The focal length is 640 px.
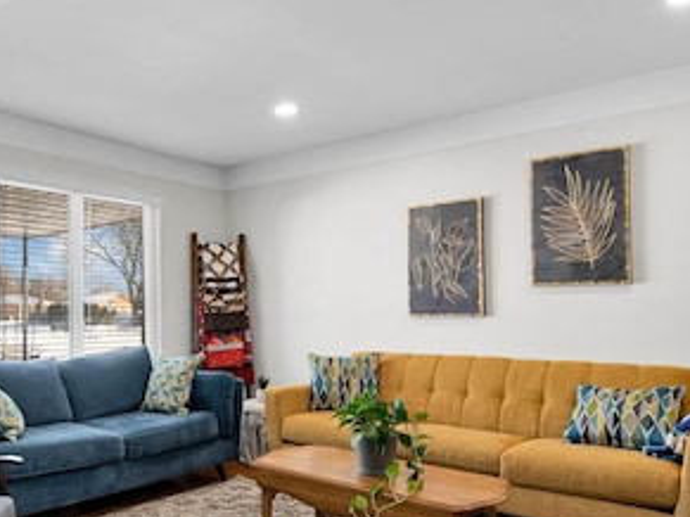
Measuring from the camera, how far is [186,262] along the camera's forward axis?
5419 mm

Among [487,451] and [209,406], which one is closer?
[487,451]

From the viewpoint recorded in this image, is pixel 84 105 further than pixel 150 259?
No

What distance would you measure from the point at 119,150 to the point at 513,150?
2.83 m

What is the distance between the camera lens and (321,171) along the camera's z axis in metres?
5.33

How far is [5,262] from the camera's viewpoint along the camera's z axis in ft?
13.3

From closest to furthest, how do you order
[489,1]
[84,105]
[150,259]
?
[489,1], [84,105], [150,259]

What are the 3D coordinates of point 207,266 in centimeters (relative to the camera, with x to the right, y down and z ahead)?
(-122, 8, 545)

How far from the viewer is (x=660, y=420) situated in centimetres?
347

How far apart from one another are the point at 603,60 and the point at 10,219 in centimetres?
370

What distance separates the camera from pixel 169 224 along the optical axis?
17.4ft

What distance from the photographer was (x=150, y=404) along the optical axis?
4228mm

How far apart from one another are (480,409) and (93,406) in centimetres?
251

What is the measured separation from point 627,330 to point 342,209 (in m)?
2.15

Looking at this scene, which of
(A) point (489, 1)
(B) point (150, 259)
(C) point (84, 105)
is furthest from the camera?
(B) point (150, 259)

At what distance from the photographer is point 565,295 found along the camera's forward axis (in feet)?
14.1

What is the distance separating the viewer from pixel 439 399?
433cm

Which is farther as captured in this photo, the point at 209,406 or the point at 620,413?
the point at 209,406

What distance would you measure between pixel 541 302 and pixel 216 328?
255 cm

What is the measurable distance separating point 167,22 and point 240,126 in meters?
1.72

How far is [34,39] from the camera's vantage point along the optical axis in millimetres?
2958

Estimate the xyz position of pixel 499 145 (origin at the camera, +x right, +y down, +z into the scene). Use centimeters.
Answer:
(95, -72, 460)

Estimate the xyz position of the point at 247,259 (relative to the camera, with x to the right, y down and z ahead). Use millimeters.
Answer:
(-907, 21, 5715)
